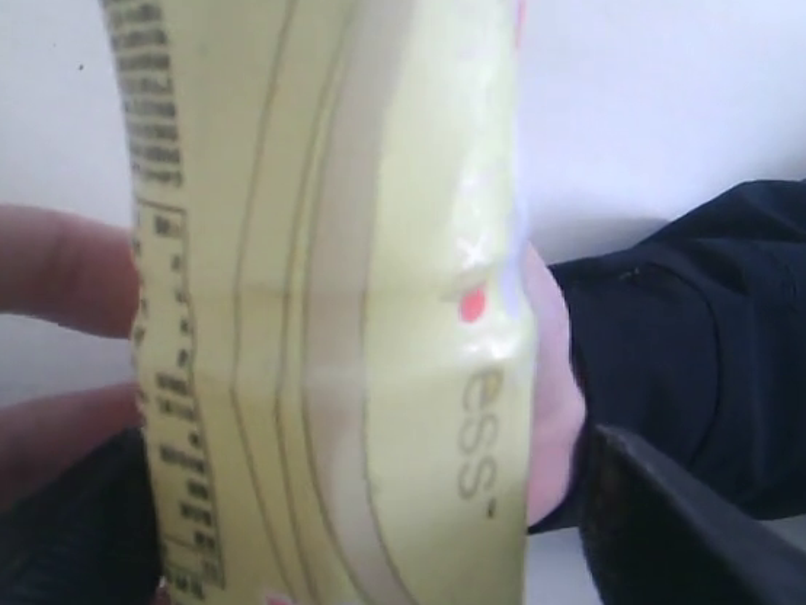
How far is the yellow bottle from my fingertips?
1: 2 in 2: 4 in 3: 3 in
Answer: 1
